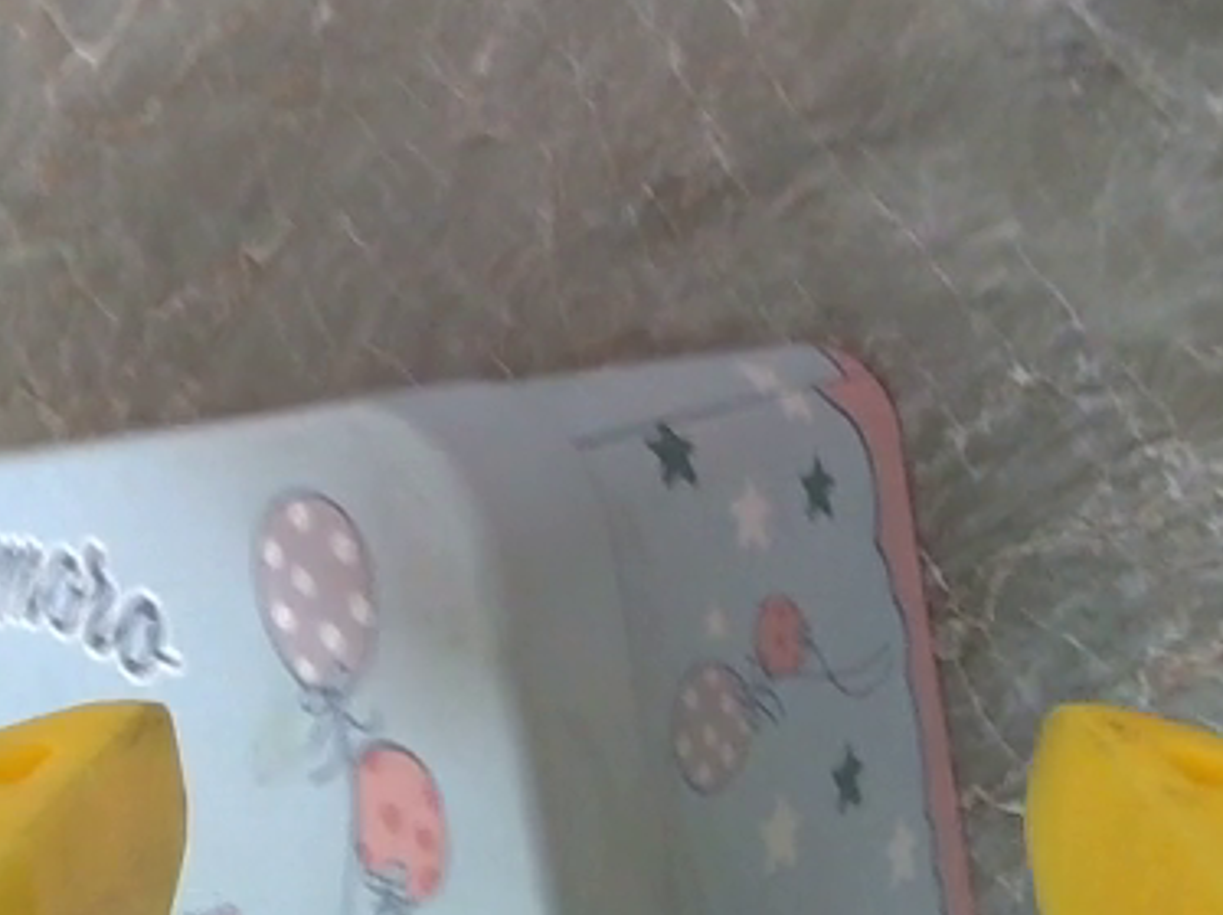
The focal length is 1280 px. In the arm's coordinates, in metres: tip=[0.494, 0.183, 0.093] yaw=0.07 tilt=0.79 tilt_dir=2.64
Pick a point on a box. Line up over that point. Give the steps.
Box: at (524, 720)
Going straight down, the gripper lands at: (1005, 557)
Gap right in the image ≈ -0.007 m
Gap up in the image ≈ 0.002 m
Image right, in the arm's axes = (cos(yaw), sin(yaw)) = (cos(0.07), sin(0.07)) = (0.998, 0.070)
Image up, in the arm's axes = (-sin(yaw), cos(yaw)) = (-0.070, 0.998)
Move = gap right * image right + gap up * image up = -0.007 * (0.998, 0.070) + 0.002 * (-0.070, 0.998) = (-0.007, 0.002) m
Goal = tip + move = (0.494, 0.183) + (-0.007, 0.002) = (0.487, 0.185) m
Length of the move = sqrt((-0.007)^2 + 0.002^2) = 0.007 m
Already lined up (within 0.02 m)? 0.007 < 0.02, so yes
